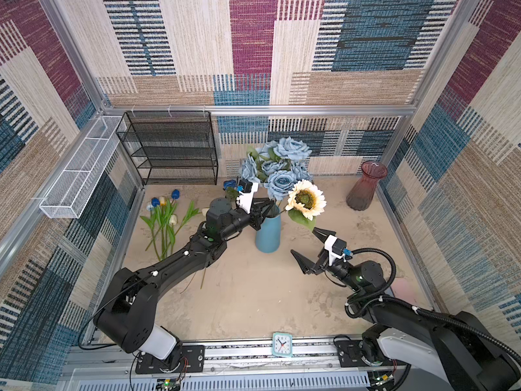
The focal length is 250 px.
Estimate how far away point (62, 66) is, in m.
0.766
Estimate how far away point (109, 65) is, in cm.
84.5
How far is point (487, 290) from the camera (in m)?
0.703
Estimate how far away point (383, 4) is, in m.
0.735
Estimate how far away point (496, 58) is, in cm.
66.5
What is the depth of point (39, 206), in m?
0.628
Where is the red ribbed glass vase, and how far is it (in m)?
(360, 196), 1.050 m
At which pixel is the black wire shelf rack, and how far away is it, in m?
(164, 147), 1.122 m
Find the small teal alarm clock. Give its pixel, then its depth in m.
(282, 342), 0.758 m
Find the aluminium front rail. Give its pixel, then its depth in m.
(284, 363), 0.742 m
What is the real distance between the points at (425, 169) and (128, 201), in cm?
127.0
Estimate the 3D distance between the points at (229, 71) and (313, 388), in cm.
104.0
